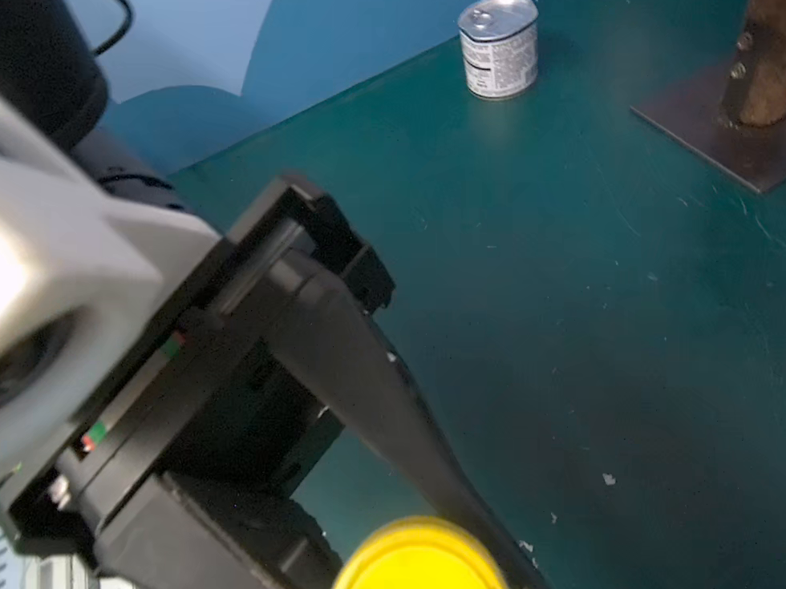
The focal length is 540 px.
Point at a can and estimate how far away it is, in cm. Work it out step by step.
Location: (498, 22)
Opposite edges: (462, 46), (536, 46)
Span in pixels = 536 - 462 = 74 px
Actual span ≈ 7.1 cm
Depth = focal length · actual span / span in pixels = 540 · 7.1 / 74 = 51.8 cm
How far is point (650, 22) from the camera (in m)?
0.583
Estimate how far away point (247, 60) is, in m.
0.580
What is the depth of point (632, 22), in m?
0.591
